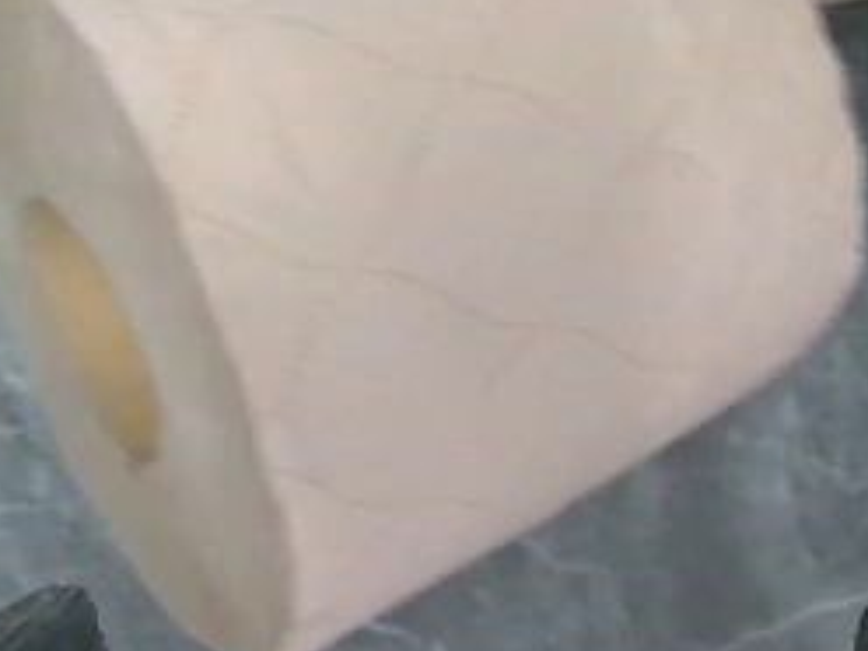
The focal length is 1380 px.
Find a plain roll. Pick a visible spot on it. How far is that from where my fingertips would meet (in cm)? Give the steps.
Where the fingertips would meet: pixel (501, 608), depth ≈ 14.9 cm
Plain roll: pixel (400, 166), depth ≈ 16.8 cm
Ahead = object depth - fingertip depth = 16.8 - 14.9 = 1.9 cm
Right of the fingertips ≈ -1.3 cm
Down from the fingertips ≈ -5.2 cm
Total distance = sqrt(ahead^2 + right^2 + down^2) = sqrt(1.9^2 + (-1.3)^2 + (-5.2)^2) = 5.7 cm
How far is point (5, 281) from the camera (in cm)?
23.2
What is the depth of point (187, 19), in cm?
16.0
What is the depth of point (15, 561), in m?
0.251
